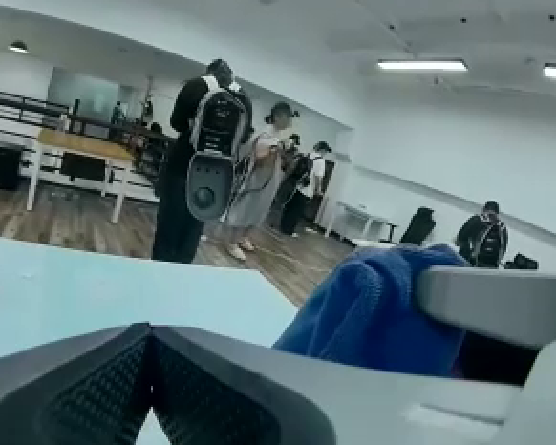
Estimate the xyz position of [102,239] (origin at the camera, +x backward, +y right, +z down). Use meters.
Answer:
(-2.157, -1.471, 0.186)

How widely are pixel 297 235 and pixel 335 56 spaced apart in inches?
124.77

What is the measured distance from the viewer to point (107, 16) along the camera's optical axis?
8.032ft

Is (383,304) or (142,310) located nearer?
(383,304)

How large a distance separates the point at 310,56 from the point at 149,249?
13.269ft

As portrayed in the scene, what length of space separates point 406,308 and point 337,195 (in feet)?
19.849

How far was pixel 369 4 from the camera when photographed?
11.021 ft

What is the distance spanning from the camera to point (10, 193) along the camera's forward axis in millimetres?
2010

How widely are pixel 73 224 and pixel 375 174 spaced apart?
504.7 centimetres

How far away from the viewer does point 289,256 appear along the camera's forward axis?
3.853 m

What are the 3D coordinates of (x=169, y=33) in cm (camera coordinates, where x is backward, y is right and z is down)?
(-301.4, -120.2, -242.1)

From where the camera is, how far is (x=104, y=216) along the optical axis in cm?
261.7

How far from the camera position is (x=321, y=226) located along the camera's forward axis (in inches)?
245.84

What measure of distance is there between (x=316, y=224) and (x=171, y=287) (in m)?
5.660

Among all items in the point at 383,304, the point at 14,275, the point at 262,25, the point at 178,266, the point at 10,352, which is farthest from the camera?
the point at 262,25

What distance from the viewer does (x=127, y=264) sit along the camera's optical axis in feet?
2.337

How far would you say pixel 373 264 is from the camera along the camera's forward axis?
0.516 feet

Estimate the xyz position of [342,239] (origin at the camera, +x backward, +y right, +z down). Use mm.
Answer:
(-5935, 1248, 332)

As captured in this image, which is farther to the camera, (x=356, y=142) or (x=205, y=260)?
(x=356, y=142)

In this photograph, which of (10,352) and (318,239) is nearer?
(10,352)

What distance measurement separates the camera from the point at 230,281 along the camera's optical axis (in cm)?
91.0

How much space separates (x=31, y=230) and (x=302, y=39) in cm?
470.8

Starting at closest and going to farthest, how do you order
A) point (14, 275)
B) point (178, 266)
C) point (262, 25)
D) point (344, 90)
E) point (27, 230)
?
point (14, 275)
point (178, 266)
point (27, 230)
point (262, 25)
point (344, 90)
